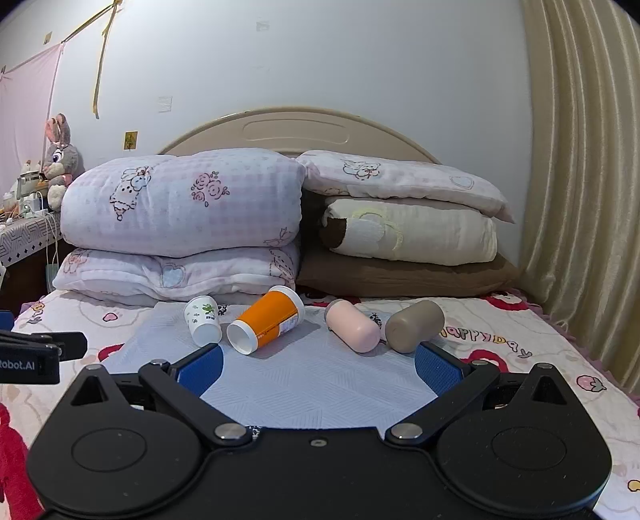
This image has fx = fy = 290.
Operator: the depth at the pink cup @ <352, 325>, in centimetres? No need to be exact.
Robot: 49 cm
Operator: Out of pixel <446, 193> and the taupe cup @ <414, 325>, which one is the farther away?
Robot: Pixel <446, 193>
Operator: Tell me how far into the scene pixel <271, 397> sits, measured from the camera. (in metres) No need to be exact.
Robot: 0.38 m
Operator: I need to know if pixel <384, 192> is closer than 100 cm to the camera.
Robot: Yes
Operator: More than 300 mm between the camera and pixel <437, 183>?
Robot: Yes
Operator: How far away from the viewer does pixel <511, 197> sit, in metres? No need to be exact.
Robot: 1.15 m
